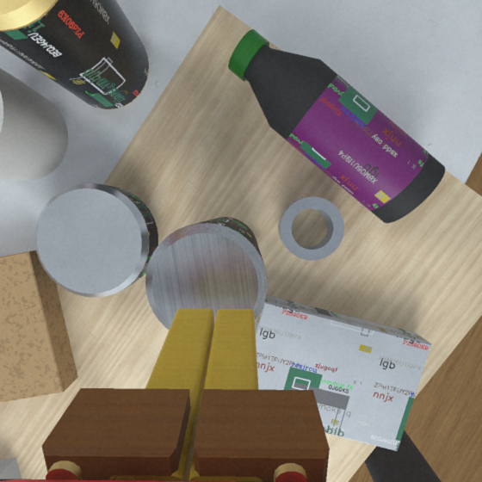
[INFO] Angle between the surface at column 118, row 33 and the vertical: 0°
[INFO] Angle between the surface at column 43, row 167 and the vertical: 4°
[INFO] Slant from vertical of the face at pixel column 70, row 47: 0°
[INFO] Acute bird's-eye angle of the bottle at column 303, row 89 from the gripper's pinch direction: 39°
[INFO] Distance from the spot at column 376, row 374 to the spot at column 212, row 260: 7.5 inches
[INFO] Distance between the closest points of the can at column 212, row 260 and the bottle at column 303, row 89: 2.6 inches
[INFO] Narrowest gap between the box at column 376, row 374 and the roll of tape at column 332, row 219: 1.5 inches
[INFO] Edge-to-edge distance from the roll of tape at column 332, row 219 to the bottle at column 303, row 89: 0.5 inches
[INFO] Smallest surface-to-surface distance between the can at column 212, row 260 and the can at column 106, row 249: 1.1 inches
